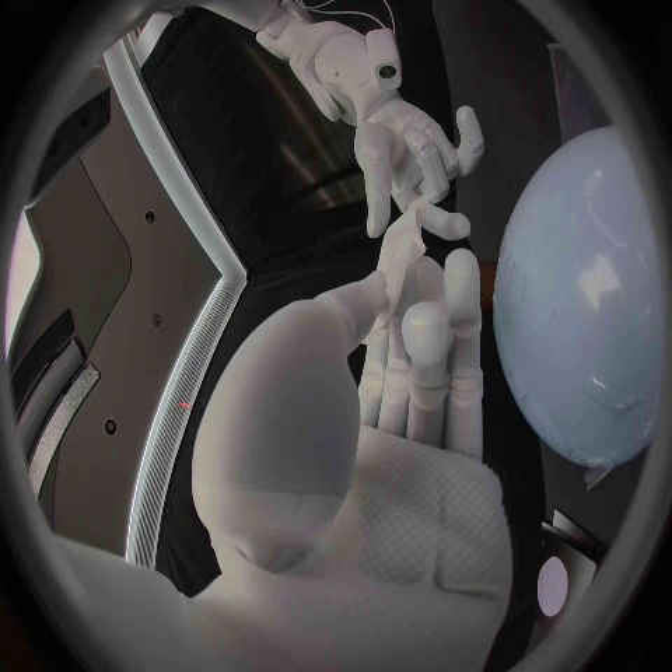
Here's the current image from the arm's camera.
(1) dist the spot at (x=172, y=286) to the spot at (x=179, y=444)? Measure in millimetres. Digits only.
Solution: 870
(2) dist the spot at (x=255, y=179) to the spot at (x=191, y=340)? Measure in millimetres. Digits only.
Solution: 994
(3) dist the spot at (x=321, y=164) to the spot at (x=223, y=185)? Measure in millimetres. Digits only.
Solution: 754
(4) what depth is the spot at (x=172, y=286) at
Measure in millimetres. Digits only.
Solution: 973
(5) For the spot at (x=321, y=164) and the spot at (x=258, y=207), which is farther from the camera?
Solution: spot at (x=258, y=207)
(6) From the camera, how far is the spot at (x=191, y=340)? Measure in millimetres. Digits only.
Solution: 1113
